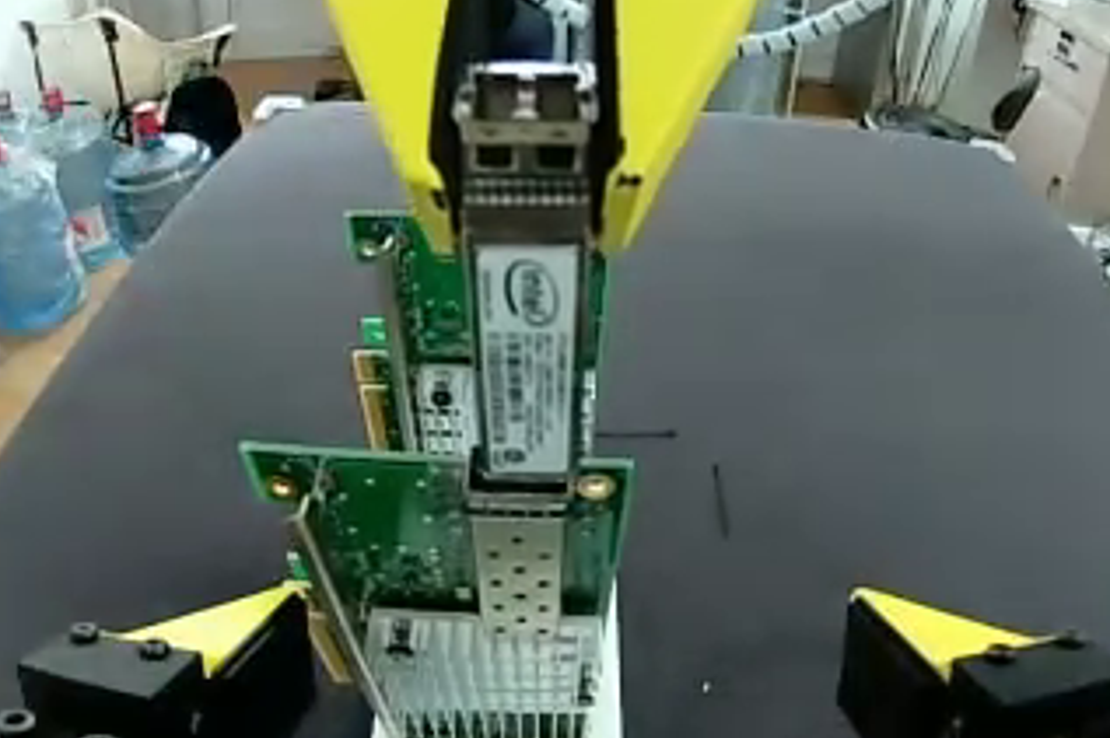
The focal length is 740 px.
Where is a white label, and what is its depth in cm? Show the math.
Position in the image: (526, 281)
Edge pixels: (481, 360), (572, 360)
Apparent size = 572 − 481 = 91 px
True size ≈ 1.3 cm
Depth = focal length × true size / apparent size = 740 × 1.3 / 91 = 10.6 cm
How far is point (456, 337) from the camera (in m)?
0.194
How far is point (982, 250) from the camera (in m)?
0.464
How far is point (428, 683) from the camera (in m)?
0.159
